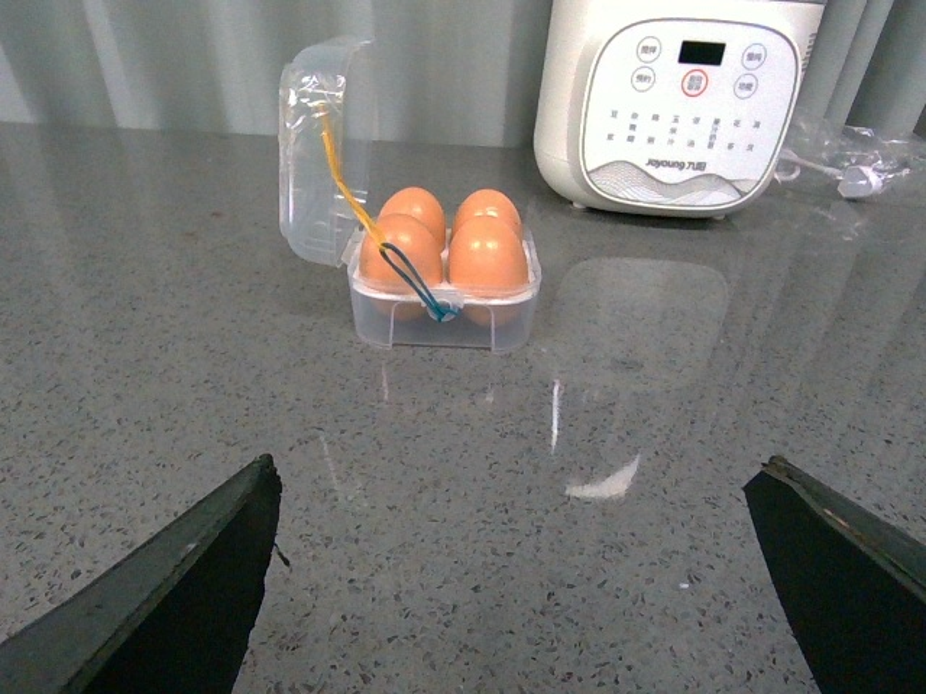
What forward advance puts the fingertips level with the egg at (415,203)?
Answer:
Around 24 cm.
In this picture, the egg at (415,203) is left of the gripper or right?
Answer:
Left.
